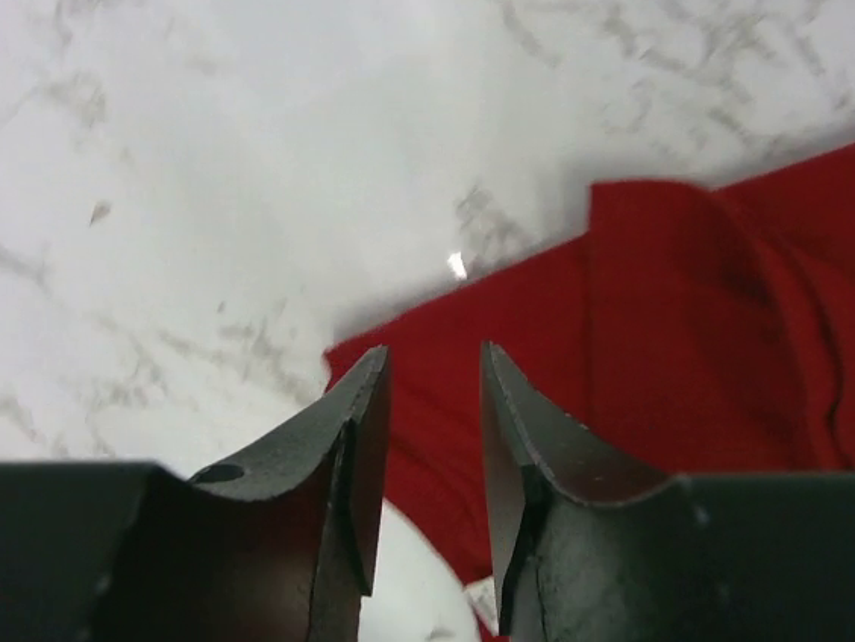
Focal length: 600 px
If the hand sits mid-frame, which side of it, left or right, has more room to spare because of the red cloth at [725, 330]?
Answer:
left
In a 1x2 grid whose cells are indexed by increasing x, which cell contains the red cloth at [725, 330], column 0 or column 1?
Answer:
column 1
